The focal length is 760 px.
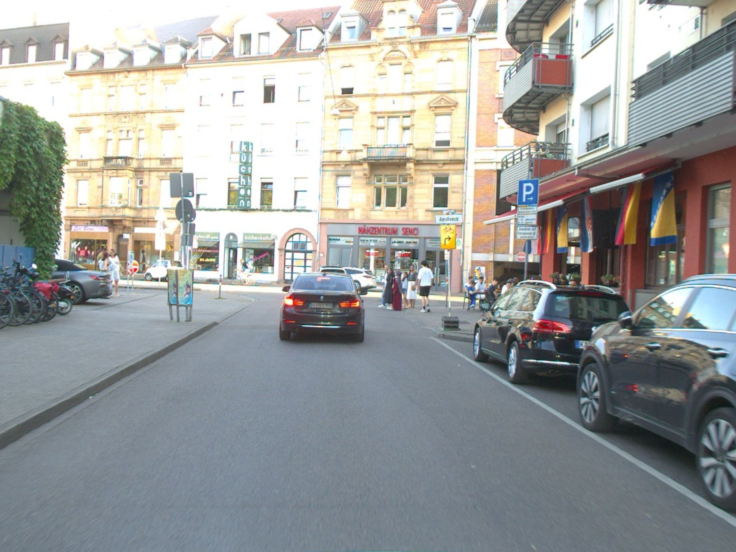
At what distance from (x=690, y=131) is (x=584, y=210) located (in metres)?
8.30

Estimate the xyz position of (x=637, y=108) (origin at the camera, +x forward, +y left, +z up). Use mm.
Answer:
(15328, -5392, 3200)

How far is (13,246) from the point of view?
2143 centimetres

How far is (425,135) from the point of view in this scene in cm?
5279

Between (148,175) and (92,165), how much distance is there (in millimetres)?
5791

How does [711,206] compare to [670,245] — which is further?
[670,245]

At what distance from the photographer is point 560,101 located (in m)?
24.4

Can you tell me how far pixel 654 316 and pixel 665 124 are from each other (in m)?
7.91

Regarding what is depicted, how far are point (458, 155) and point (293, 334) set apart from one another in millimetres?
37804

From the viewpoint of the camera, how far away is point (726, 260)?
586 inches

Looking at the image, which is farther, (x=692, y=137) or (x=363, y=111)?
(x=363, y=111)

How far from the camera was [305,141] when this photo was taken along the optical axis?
56.1 meters

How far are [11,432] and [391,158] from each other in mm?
47311

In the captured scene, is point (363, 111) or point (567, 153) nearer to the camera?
point (567, 153)

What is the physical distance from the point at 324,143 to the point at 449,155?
9.36 meters

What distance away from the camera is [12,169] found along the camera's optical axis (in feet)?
60.7

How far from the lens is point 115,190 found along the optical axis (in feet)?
202

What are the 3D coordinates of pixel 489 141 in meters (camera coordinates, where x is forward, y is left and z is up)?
(51.34, -8.18, 8.60)

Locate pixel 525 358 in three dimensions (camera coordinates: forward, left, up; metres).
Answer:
(10.64, -2.19, -1.10)

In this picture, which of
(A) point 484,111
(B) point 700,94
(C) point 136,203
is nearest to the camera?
(B) point 700,94

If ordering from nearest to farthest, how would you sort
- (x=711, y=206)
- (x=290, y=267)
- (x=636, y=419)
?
(x=636, y=419)
(x=711, y=206)
(x=290, y=267)

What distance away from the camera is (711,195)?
15.6 metres

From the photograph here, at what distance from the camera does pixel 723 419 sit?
5596 mm
